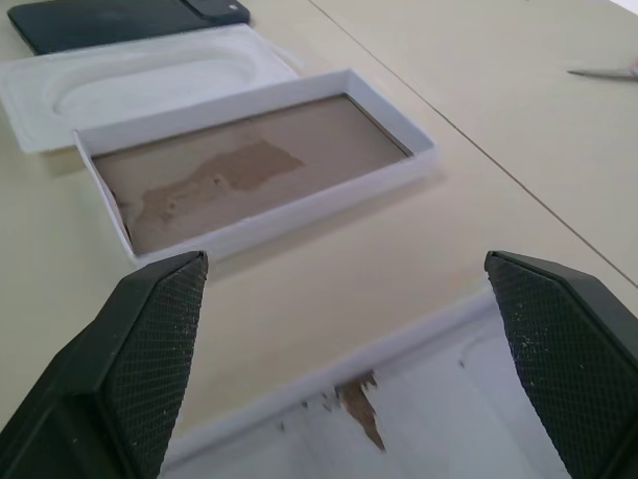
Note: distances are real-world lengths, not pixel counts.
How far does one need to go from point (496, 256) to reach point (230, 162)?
181 mm

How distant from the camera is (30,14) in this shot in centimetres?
29.7

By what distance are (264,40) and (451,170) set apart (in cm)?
19.8

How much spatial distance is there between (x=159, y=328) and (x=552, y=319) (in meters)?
0.071

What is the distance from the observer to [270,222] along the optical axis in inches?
8.26

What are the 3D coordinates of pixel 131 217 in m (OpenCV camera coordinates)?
(-0.096, -0.012, 0.208)

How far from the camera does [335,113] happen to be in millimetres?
294

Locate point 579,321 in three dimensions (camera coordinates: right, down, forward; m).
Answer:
(0.043, 0.014, 0.069)

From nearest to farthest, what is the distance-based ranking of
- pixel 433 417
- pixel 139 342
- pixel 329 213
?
pixel 139 342
pixel 433 417
pixel 329 213

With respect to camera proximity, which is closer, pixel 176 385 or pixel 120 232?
pixel 176 385

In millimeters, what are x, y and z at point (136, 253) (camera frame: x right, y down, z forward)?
(-86, 7, 191)

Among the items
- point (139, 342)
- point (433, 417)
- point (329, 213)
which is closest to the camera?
point (139, 342)

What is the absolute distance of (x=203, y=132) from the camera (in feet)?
0.847

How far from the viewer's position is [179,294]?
0.082m

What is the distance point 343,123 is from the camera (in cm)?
28.7

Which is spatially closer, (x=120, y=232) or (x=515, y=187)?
(x=120, y=232)

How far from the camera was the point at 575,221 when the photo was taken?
262mm

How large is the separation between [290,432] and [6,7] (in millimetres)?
387

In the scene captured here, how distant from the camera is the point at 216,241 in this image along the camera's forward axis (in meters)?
0.196

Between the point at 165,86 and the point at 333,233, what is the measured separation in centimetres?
16.7

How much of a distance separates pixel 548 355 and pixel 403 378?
0.107 meters

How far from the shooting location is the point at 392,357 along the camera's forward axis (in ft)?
0.598

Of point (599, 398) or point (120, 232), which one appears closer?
point (599, 398)
